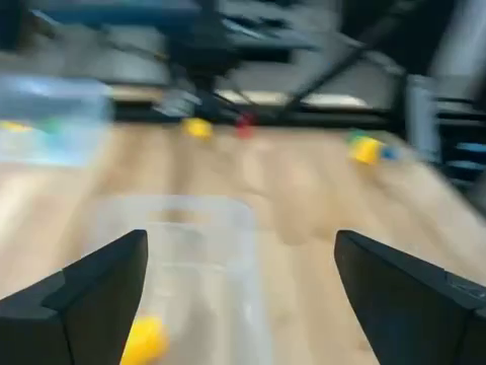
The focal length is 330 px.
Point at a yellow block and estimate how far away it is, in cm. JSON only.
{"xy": [367, 148], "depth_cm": 51.4}
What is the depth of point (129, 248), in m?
0.090
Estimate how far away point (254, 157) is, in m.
0.516
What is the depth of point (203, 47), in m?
0.516
